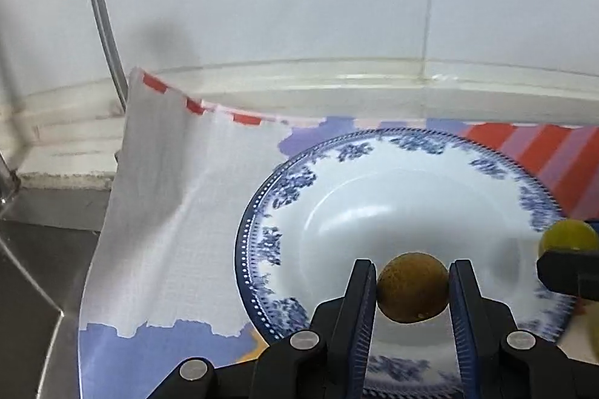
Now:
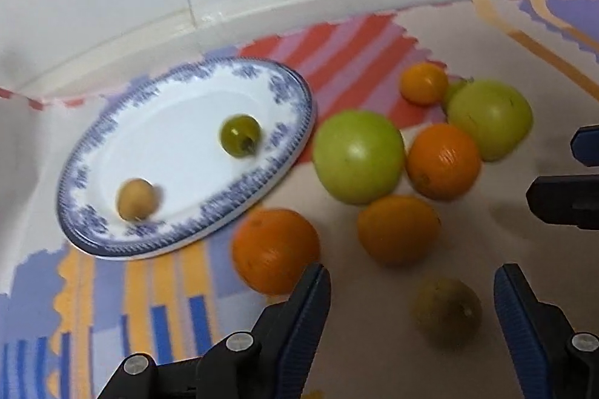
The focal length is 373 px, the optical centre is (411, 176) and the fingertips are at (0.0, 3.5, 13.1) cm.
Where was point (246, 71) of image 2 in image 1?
[486, 164]
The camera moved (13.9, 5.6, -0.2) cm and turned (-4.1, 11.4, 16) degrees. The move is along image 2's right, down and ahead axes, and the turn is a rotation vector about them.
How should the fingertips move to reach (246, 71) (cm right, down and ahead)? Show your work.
Same point in image 1: (486, 164)
Lens distortion: too large to triangulate
Estimated depth ≈ 29.5 cm
Right of the camera ≈ -14.5 cm
Down from the camera ≈ -9.2 cm
From the fingertips = (right, down, depth) - fingertips = (-14.5, -9.2, 29.5) - (0.0, 3.5, 13.1) = (-14.5, -12.7, 16.4) cm
Between the fingers? no
